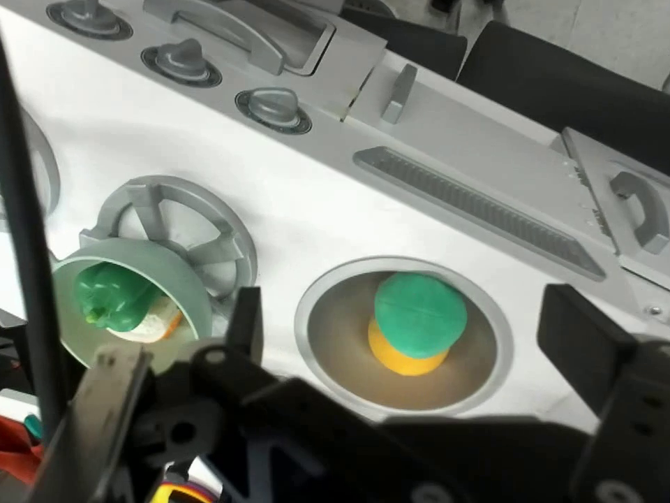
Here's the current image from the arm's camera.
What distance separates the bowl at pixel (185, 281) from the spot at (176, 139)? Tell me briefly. Somewhere around 3.8 inches.
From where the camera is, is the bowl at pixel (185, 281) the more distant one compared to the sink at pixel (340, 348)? no
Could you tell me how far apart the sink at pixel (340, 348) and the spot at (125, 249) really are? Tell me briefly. 7.5 inches
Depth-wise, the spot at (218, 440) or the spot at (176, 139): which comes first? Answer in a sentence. It's the spot at (218, 440).
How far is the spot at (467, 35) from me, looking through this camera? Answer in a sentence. I'd estimate 43.4 inches.
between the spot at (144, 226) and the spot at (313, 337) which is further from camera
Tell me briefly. The spot at (313, 337).
